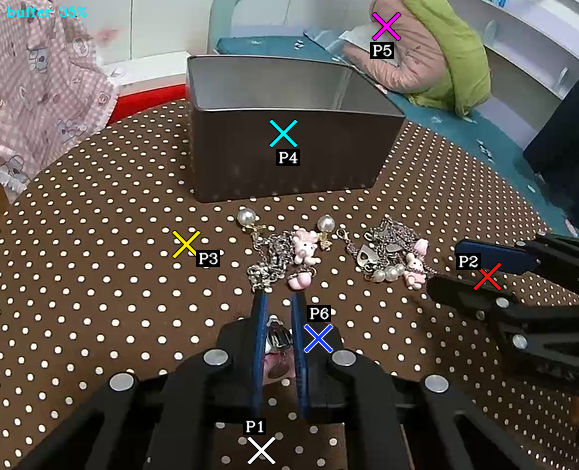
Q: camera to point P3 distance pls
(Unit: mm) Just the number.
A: 171
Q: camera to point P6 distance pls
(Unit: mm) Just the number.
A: 91
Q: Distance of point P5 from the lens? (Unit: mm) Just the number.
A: 1121
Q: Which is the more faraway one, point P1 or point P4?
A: point P4
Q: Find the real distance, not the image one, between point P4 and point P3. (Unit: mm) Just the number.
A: 86
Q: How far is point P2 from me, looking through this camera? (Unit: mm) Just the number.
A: 204
